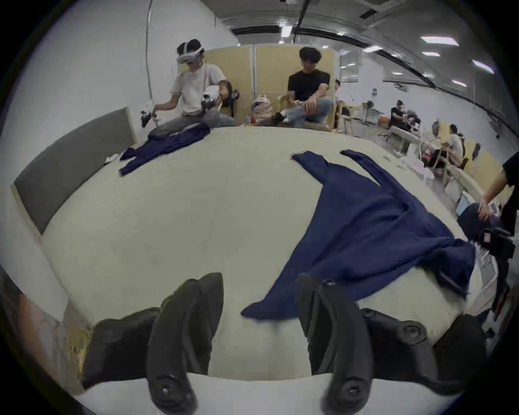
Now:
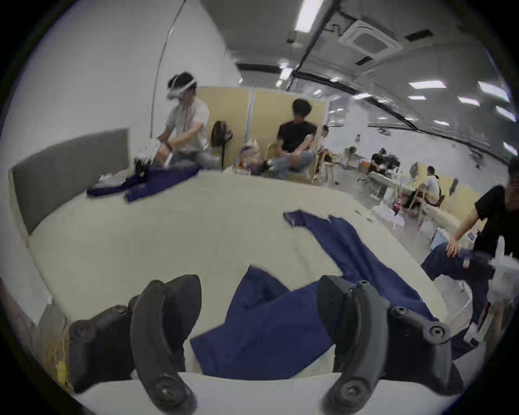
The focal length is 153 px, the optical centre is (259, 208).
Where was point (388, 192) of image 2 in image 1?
[411, 149]
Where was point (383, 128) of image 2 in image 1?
[400, 84]
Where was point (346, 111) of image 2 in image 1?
[358, 65]
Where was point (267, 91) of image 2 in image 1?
[269, 46]
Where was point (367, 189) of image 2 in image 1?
[389, 145]
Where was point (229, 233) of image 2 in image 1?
[244, 178]
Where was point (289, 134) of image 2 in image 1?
[300, 86]
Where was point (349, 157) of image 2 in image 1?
[366, 111]
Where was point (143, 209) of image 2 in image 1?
[149, 173]
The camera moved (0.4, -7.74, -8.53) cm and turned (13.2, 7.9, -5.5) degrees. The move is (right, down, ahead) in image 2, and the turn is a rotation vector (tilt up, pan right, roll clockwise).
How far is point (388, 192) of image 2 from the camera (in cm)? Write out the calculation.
In image 1: (411, 149)
Lens distortion: too large to triangulate
Depth by eye ≈ 285.8 cm
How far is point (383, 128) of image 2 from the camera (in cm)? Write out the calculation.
In image 1: (400, 84)
Lens distortion: too large to triangulate
Depth by eye ≈ 580.7 cm
